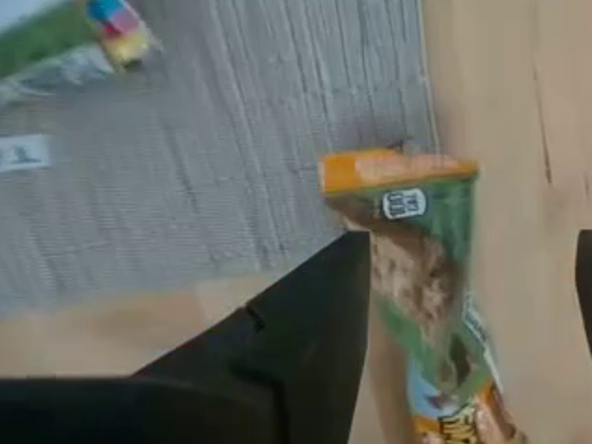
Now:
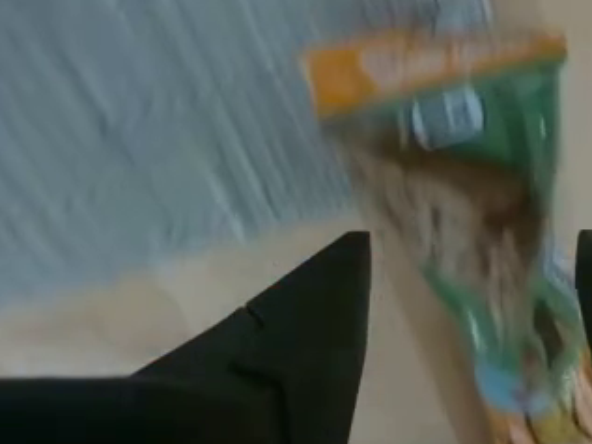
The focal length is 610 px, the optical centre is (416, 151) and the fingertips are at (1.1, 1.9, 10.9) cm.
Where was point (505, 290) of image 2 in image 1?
[432, 321]
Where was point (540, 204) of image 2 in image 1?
[460, 266]
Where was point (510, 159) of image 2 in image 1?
[440, 235]
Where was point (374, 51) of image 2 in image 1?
[364, 159]
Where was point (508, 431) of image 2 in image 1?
[427, 436]
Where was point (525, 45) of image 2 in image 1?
[455, 164]
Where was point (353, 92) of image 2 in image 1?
[348, 180]
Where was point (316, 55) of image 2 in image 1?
[328, 158]
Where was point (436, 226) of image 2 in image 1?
[391, 272]
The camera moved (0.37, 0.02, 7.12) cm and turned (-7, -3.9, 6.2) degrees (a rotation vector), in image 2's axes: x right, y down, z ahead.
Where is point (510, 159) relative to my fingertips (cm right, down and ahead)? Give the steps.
Match in image 1: (440, 235)
Lens distortion: small
With the camera's turn undone = (440, 235) rotated by (7, 3.9, -6.2) degrees = (486, 155)
Shift in x = 486 - 510 = -24 px
Pixels from centre = 486 - 416 = 70 px
Depth = (focal length * move right - pixels from centre * move ahead) / shift = (610 * 0.37 - 70 * 7.12) / (-24) = (225.7 - 498.4) / (-24) = -272.7 / (-24) = 11.4 cm
Right of the camera = (x - centre x) * depth / focal length = (510 - 416) * 11.4 / 610 = 1.8 cm
Down from the camera = (y - centre y) * depth / focal length = (159 - 151) * 11.4 / 610 = 0.1 cm
Offset = (right, down, depth) - fingertips = (1.8, 0.1, 11.4) - (1.1, 1.9, 10.9) = (0.7, -1.8, 0.5) cm
Would the fingertips close on that exact spot? maybe
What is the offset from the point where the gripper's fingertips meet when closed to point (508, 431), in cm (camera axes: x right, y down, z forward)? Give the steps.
Match in image 1: (427, 436)
Lens distortion: small
With the camera's turn undone = (427, 436) rotated by (7, 3.9, -6.2) degrees = (493, 346)
Shift in y = 346 - 431 = -85 px
Pixels from centre = 346 - 151 = 195 px
Depth = (focal length * move down - pixels from centre * move ahead) / shift = (610 * 0.02 - 195 * 7.12) / (-85) = (12.2 - 1388.4) / (-85) = -1376.2 / (-85) = 16.2 cm
Right of the camera = (x - centre x) * depth / focal length = (508 - 416) * 16.2 / 610 = 2.4 cm
Down from the camera = (y - centre y) * depth / focal length = (431 - 151) * 16.2 / 610 = 7.4 cm
Offset = (right, down, depth) - fingertips = (2.4, 7.4, 16.2) - (1.1, 1.9, 10.9) = (1.3, 5.5, 5.3) cm
Would the fingertips close on that exact spot? no
